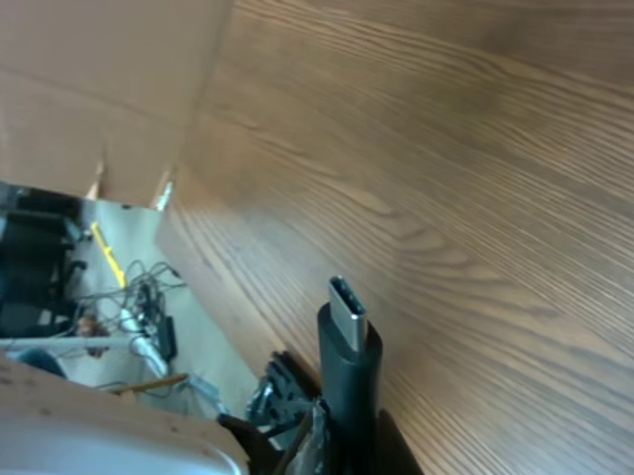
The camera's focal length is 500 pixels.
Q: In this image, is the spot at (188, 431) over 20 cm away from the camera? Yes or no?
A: Yes
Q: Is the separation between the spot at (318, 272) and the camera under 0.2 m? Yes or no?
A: No
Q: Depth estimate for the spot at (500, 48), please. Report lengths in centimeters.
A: 42 cm
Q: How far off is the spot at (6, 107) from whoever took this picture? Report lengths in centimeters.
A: 67 cm
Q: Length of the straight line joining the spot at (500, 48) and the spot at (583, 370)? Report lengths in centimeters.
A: 27 cm
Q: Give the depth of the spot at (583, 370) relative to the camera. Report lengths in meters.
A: 0.33 m
